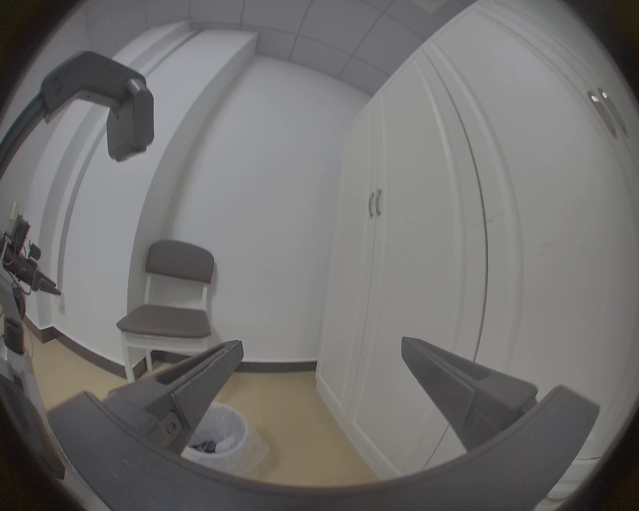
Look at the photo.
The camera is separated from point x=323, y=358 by 88.6 centimetres.
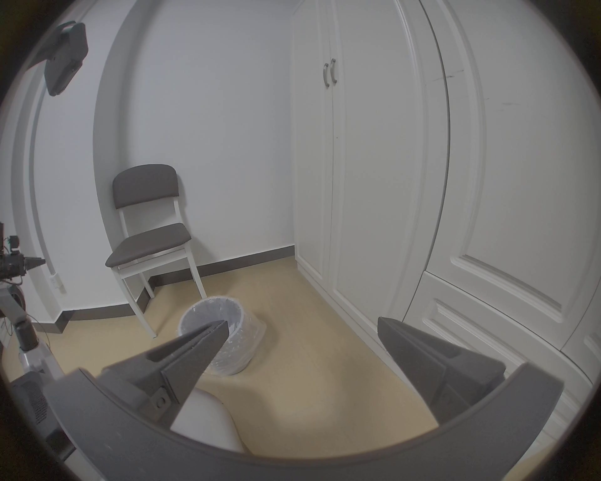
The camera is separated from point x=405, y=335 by 6.4 centimetres.
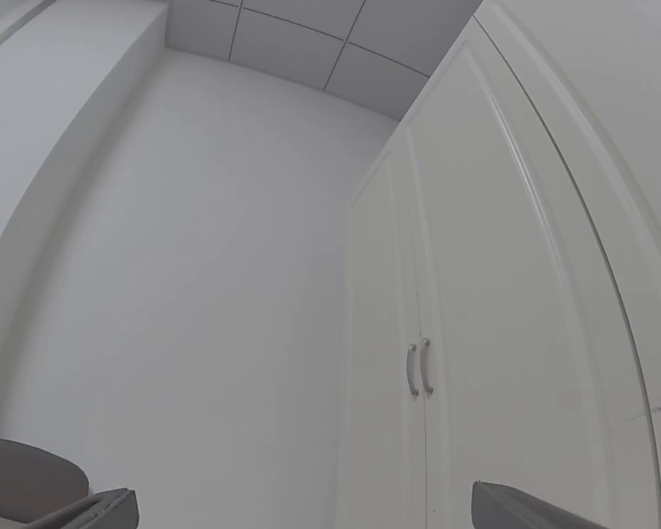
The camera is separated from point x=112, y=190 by 128.9 centimetres.
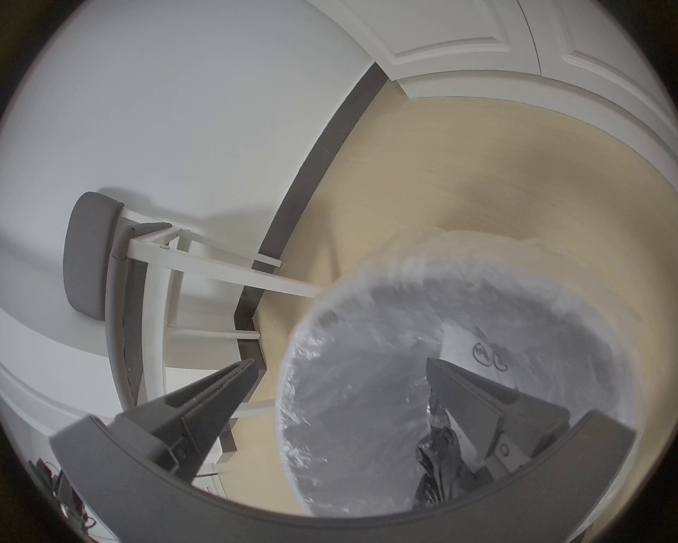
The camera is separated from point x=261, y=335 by 71.6 centimetres.
